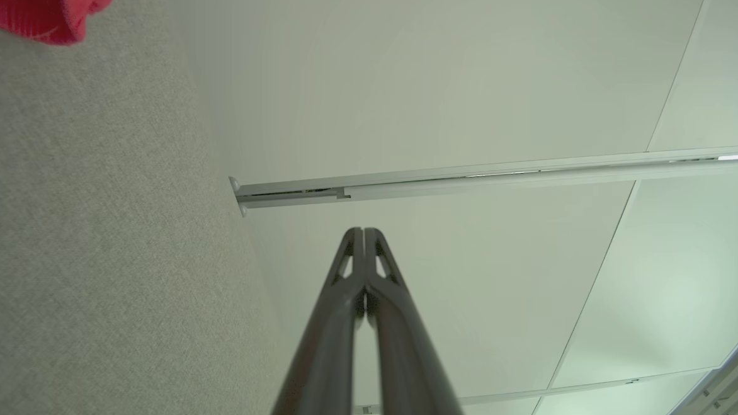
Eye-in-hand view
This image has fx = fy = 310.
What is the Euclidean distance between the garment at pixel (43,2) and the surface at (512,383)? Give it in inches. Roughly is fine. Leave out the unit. 62
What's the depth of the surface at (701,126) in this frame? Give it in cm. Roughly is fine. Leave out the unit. 71
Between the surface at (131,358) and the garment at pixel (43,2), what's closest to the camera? garment at pixel (43,2)
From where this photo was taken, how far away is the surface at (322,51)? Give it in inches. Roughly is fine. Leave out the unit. 23
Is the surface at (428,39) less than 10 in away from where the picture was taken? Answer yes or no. No
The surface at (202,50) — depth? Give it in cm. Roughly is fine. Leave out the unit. 58
